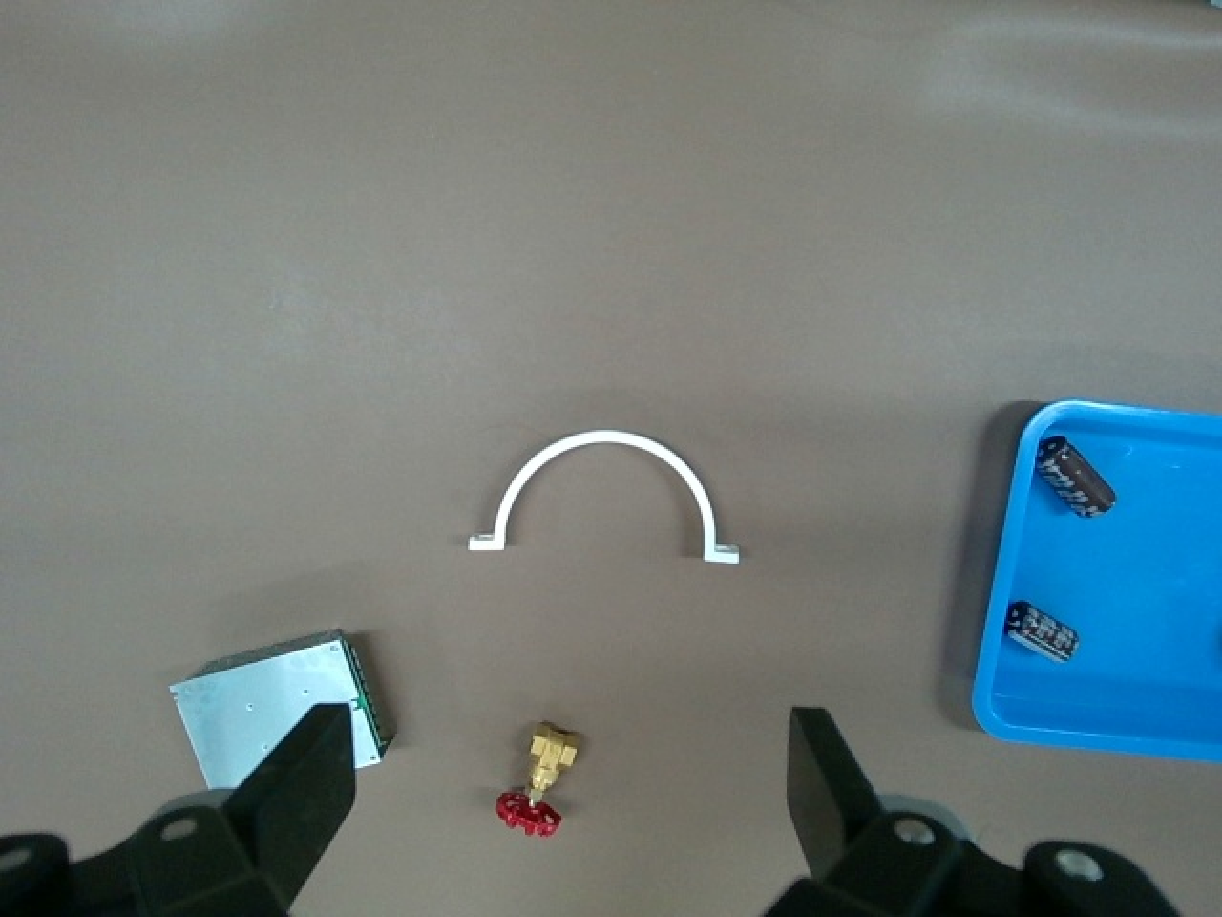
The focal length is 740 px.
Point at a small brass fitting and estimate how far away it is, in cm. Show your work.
Pixel: (554, 746)
Edge pixels: (534, 805), (559, 731)
Apparent size = sqrt((559 - 534)^2 + (805 - 731)^2) = 78 px
True size: about 6.0 cm
Depth = focal length * true size / apparent size = 740 * 6.0 / 78 = 56.9 cm
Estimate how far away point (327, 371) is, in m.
0.542
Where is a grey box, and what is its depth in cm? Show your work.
Pixel: (239, 705)
Edge pixels: (189, 739), (366, 693)
Apparent size = sqrt((366 - 189)^2 + (739 - 693)^2) = 183 px
True size: about 13.5 cm
Depth = focal length * true size / apparent size = 740 * 13.5 / 183 = 54.6 cm
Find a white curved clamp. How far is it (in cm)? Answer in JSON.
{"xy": [482, 543], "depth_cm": 53.6}
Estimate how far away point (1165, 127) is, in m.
0.538
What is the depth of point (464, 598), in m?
0.567
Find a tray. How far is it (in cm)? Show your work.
Pixel: (1131, 574)
Edge pixels: (1095, 747), (1129, 407)
Apparent size = sqrt((1129 - 1095)^2 + (747 - 407)^2) = 342 px
True size: about 25.8 cm
Depth = focal length * true size / apparent size = 740 * 25.8 / 342 = 55.8 cm
